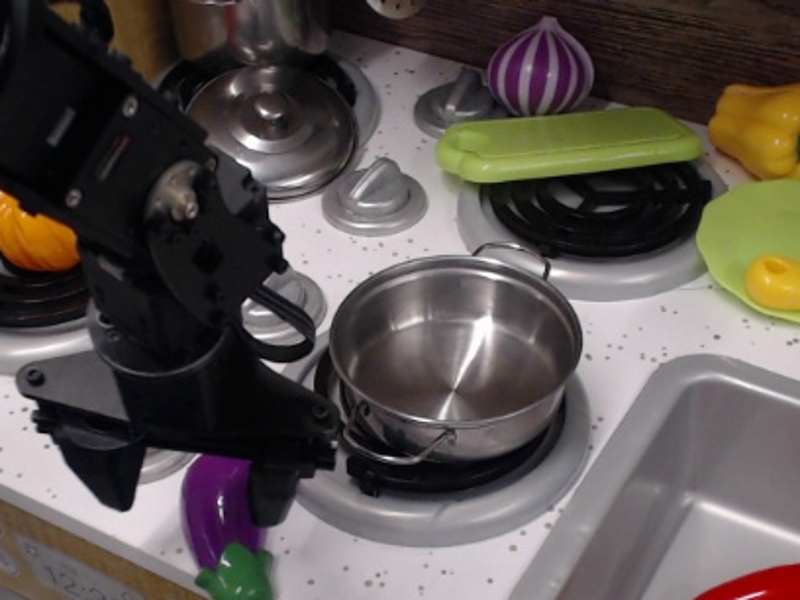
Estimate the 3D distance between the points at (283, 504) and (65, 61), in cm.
19.7
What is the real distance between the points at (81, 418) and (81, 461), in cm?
1.6
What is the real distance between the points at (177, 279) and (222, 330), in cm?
4.5
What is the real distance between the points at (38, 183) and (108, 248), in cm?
5.6
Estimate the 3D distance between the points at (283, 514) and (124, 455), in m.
0.060
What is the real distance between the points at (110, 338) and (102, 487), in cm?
9.3
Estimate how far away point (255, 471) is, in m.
0.384
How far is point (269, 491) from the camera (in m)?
0.395
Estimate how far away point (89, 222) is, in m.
0.259
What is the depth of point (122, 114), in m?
0.248
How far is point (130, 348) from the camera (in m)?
0.331
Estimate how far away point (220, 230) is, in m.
0.296
